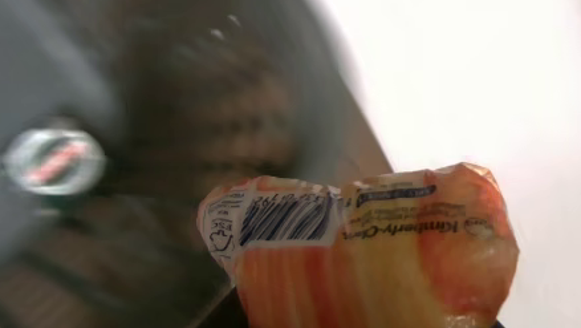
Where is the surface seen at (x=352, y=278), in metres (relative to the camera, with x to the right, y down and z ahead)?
(0.010, 0.017, 0.066)

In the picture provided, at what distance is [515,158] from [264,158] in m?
0.424

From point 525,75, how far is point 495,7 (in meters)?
0.092

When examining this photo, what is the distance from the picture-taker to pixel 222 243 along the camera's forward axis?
0.289 feet

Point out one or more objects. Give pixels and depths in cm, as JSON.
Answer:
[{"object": "barcode", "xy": [285, 221], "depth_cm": 8.1}, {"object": "orange foil packet", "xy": [373, 266], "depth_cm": 6.6}]

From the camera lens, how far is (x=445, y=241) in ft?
0.210

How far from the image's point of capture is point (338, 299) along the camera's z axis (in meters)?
0.067

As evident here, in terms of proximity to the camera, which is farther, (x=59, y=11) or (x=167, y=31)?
(x=59, y=11)

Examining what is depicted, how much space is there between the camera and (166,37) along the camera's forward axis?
0.341 m

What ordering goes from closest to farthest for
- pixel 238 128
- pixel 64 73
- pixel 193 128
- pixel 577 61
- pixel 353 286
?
1. pixel 353 286
2. pixel 238 128
3. pixel 193 128
4. pixel 64 73
5. pixel 577 61

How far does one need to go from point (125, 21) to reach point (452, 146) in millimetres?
470

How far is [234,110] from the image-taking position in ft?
1.062

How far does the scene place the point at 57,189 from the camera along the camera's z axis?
0.376 m

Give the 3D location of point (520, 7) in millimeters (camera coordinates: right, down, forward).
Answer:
(260, -177, 451)

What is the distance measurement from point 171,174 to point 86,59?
13.4cm

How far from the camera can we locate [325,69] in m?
0.277

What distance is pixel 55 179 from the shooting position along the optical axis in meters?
0.376
